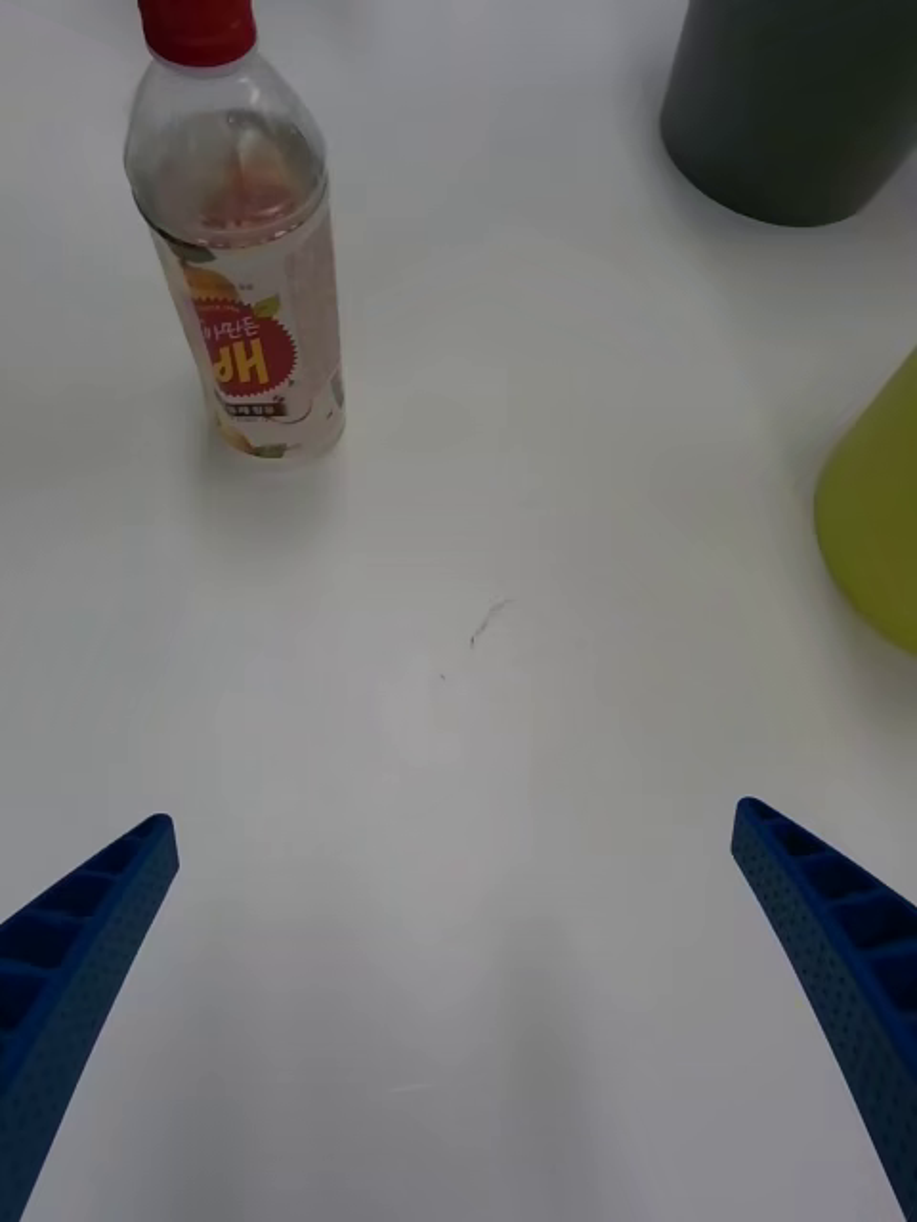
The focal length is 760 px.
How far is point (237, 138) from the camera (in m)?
0.227
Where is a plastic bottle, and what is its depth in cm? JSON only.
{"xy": [245, 249], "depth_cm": 25.0}
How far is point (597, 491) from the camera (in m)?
0.388
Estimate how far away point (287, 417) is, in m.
0.339
